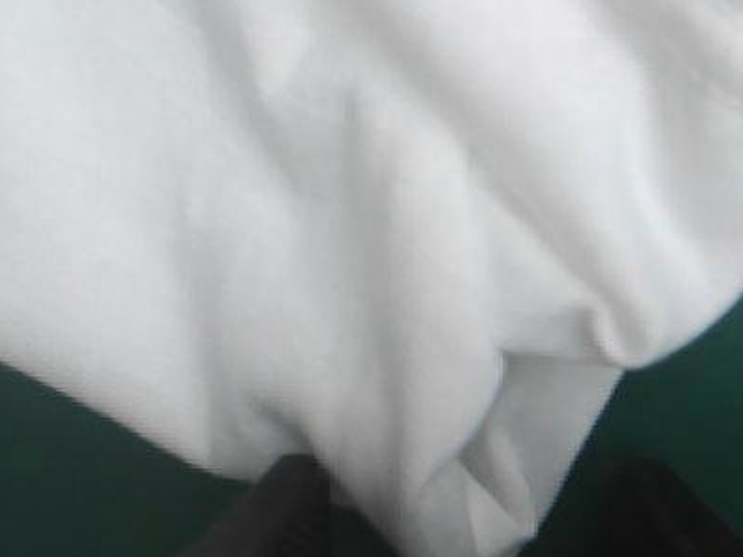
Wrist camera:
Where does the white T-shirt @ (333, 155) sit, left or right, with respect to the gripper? Left
